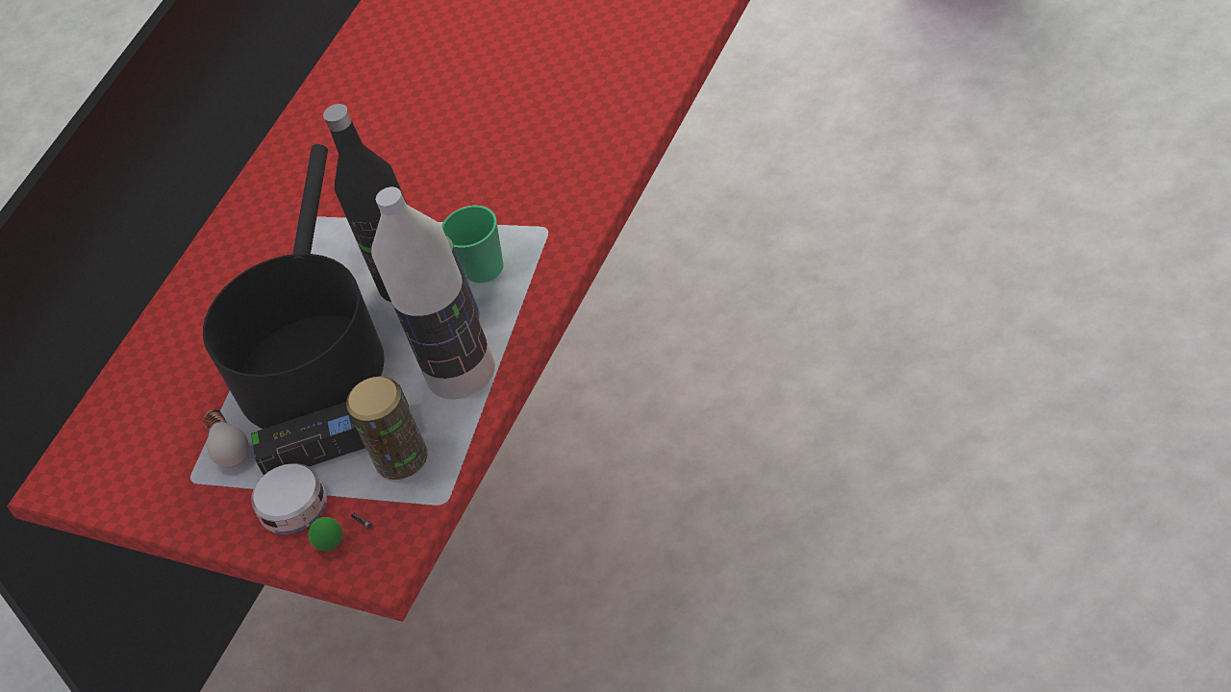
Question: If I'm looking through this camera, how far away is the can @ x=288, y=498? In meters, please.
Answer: 2.67 m

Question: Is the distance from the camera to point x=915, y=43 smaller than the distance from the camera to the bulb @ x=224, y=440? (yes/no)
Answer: No

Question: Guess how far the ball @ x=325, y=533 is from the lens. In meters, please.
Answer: 2.63 m

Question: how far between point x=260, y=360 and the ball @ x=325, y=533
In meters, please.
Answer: 0.34 m

